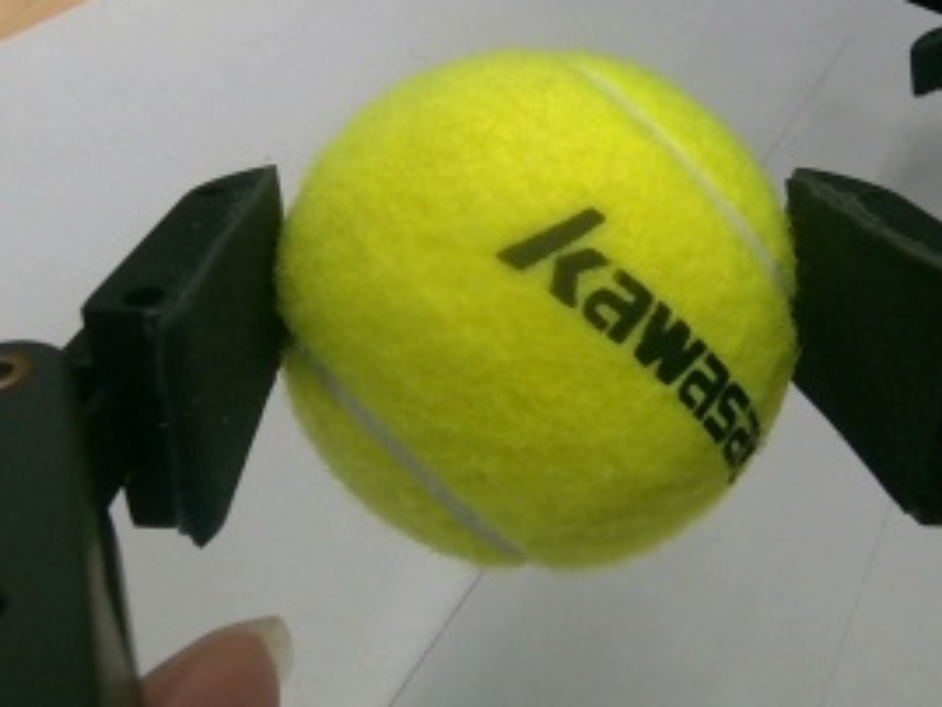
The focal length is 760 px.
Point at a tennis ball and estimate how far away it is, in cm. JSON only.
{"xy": [537, 243], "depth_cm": 6.7}
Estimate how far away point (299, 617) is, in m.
0.197
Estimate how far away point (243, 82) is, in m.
0.330
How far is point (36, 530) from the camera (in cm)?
5.4
